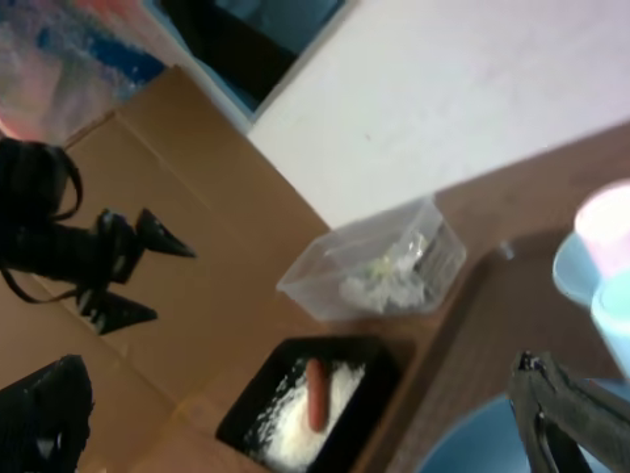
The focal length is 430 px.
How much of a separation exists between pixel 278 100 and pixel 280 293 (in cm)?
46.2

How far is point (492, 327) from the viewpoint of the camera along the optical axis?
444 millimetres

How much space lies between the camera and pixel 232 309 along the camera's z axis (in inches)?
39.91

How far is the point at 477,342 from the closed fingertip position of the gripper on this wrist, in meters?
0.393

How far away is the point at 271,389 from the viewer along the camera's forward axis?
0.669m

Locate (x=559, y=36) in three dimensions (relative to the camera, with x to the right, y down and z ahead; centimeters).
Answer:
(30.3, -24.8, 54.0)

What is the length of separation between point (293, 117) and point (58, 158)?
0.605m

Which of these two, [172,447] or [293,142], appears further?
[293,142]

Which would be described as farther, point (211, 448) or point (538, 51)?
point (211, 448)

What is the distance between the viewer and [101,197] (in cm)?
92.1

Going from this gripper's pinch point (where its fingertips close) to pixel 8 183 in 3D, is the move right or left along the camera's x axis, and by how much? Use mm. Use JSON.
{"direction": "left", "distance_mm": 290}

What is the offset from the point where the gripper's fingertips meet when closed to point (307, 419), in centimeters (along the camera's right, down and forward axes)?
(-0.4, 20.0, 45.1)

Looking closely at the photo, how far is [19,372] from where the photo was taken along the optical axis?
2.607 feet

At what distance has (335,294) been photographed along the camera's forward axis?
2.122 feet

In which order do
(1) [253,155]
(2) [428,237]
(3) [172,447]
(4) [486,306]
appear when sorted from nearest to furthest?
1. (4) [486,306]
2. (2) [428,237]
3. (3) [172,447]
4. (1) [253,155]

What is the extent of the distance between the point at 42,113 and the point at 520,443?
1.108 metres

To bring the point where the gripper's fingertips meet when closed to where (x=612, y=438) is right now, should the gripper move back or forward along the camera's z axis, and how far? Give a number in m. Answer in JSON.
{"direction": "back", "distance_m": 0.030}

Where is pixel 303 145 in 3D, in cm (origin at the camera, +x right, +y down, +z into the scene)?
(-2.7, -21.5, 100.4)

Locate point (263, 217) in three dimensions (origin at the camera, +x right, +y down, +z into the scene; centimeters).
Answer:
(-13.5, -4.9, 110.0)

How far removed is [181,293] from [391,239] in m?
0.531

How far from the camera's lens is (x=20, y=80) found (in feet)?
2.982

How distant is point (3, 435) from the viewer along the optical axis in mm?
66

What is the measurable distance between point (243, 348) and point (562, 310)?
0.700 m

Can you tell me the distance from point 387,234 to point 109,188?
64.0 cm

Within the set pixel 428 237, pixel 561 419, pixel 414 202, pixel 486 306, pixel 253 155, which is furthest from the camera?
pixel 253 155

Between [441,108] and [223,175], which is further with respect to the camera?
[223,175]

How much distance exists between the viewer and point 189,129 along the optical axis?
3.455ft
